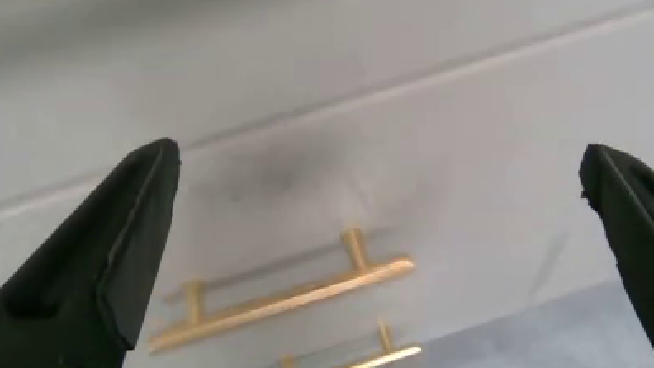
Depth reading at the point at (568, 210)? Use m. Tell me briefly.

The estimated depth of the point at (568, 210) from the camera is 0.342 m.

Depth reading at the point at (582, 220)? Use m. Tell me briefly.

The estimated depth of the point at (582, 220) from the camera is 0.370 m.

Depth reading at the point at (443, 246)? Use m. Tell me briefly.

The estimated depth of the point at (443, 246) from the camera is 0.329 m.

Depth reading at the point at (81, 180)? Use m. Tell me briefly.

The estimated depth of the point at (81, 180) from the camera is 0.198 m.

